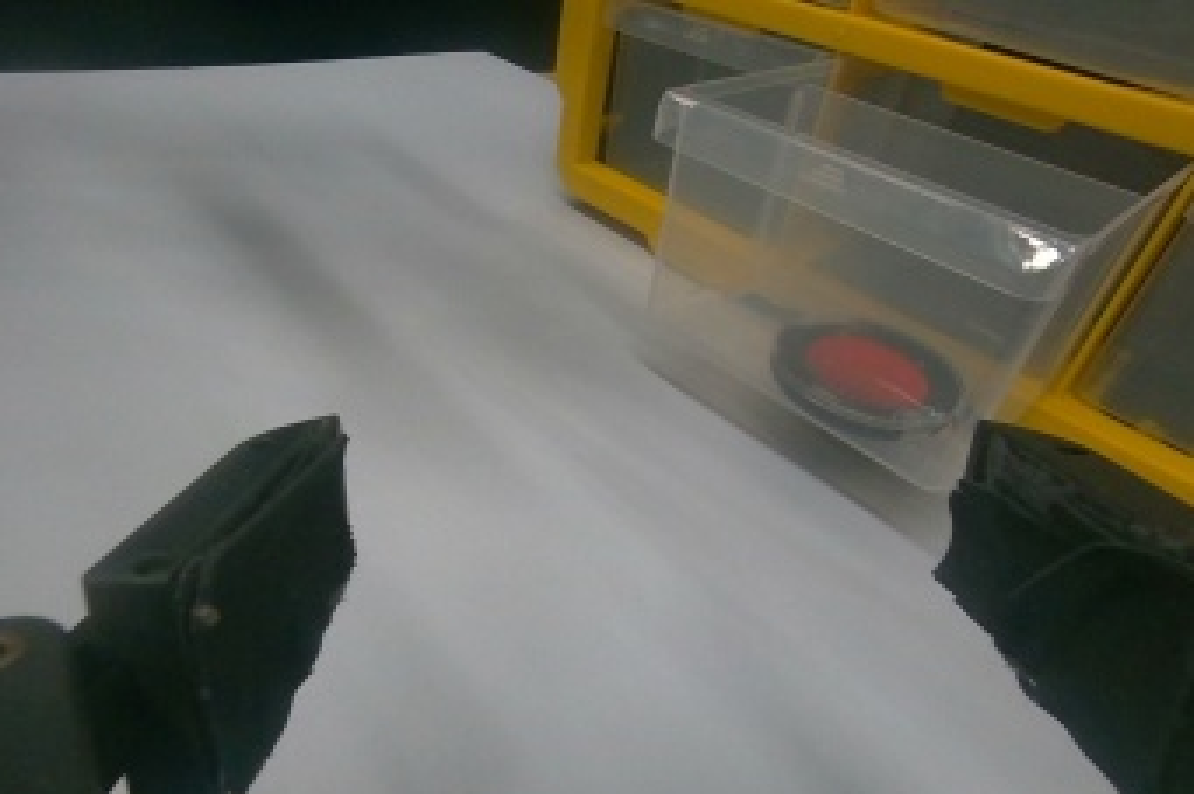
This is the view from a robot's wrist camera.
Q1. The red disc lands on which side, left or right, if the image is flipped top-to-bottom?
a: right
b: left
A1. a

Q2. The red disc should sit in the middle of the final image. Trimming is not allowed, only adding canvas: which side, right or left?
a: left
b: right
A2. b

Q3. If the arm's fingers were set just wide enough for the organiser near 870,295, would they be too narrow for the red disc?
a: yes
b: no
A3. b

